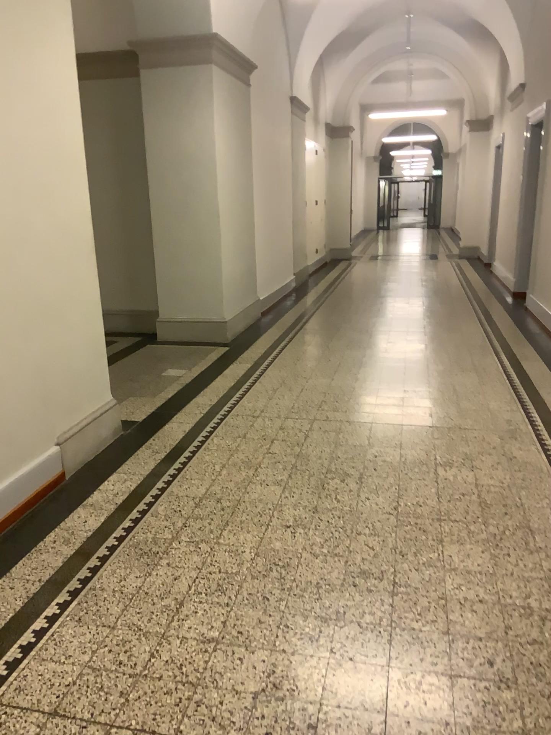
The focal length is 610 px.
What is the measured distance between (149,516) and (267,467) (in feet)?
2.54

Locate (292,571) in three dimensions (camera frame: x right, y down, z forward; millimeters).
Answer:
(77, 882, 2539)

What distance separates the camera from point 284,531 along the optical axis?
112 inches

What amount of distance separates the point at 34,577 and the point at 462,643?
1.70 meters

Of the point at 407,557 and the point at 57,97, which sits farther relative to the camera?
the point at 57,97

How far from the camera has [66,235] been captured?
346 centimetres

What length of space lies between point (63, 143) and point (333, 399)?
248 cm

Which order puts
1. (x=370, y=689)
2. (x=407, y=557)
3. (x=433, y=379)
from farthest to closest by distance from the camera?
(x=433, y=379), (x=407, y=557), (x=370, y=689)

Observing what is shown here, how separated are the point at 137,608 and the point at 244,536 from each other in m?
0.63

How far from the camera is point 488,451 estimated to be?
3.66 meters

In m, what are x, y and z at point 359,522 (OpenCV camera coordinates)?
(0.40, 0.78, 2.90)

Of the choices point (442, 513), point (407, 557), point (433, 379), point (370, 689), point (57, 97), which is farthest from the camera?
point (433, 379)

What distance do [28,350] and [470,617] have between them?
95.0 inches

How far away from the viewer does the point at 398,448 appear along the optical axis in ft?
12.2

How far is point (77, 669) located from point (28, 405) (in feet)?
4.97

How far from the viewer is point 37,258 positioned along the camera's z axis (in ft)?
10.5

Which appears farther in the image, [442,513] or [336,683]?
[442,513]

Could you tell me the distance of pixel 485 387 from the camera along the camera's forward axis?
4766 millimetres

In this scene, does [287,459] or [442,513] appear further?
[287,459]

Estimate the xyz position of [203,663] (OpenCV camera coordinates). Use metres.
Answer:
(-0.24, 1.02, 2.05)

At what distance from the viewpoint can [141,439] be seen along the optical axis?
12.9ft

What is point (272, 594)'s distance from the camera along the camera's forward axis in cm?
239

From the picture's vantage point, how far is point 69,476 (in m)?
3.43
